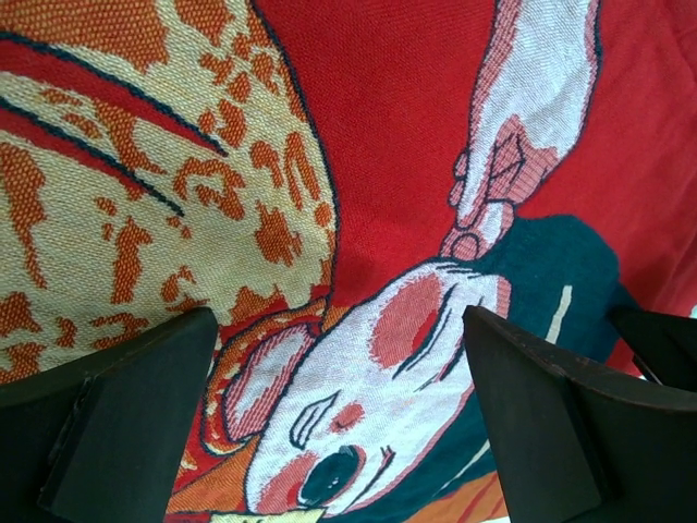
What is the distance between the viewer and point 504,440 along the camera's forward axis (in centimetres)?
10.8

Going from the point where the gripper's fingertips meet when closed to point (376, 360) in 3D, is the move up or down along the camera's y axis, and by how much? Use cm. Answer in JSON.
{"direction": "down", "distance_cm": 2.7}

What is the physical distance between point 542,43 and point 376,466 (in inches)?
8.97

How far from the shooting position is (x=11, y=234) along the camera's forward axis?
101 mm

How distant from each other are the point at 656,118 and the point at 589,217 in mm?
56

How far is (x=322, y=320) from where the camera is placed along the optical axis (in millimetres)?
169

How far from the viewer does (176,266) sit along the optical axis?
0.128m

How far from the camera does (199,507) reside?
18.8 centimetres

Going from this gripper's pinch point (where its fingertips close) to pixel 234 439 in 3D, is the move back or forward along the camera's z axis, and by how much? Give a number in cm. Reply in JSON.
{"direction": "forward", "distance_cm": 2.9}

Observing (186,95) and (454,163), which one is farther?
(454,163)

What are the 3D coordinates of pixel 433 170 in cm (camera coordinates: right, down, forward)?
(3.1, -3.6, 15.9)

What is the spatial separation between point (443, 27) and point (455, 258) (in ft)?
0.308

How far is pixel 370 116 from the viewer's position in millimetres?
134

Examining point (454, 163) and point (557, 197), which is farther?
point (557, 197)

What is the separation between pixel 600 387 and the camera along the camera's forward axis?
0.076 metres

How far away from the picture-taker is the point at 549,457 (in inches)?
3.25

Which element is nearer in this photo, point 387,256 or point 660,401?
point 660,401

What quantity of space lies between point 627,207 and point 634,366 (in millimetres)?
194

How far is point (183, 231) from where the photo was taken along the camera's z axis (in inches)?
4.87

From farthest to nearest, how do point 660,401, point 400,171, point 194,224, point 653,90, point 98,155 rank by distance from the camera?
point 653,90 > point 400,171 > point 194,224 > point 98,155 > point 660,401

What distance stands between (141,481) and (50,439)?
36 millimetres

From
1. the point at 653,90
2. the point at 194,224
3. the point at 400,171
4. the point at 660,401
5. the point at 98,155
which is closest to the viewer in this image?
the point at 660,401

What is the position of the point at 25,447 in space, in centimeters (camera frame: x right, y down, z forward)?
(-5.0, 2.7, 6.4)

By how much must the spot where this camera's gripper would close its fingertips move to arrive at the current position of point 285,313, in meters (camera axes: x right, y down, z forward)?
(-0.018, 0.001, 0.009)

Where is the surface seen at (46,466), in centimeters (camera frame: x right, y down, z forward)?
(-5.0, 3.2, 6.8)

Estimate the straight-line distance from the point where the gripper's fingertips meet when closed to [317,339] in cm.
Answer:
2.8

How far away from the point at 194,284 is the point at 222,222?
0.88 inches
